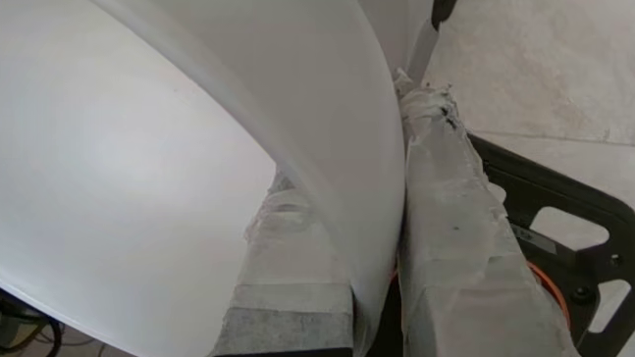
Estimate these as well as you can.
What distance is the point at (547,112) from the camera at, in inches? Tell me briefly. Estimated at 45.7 inches.
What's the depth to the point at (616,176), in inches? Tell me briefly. Depth: 47.2 inches.
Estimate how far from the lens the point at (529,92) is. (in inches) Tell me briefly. Somewhere near 45.2 inches.
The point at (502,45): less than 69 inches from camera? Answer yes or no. Yes
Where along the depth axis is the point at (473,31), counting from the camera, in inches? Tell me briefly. Depth: 43.6 inches.
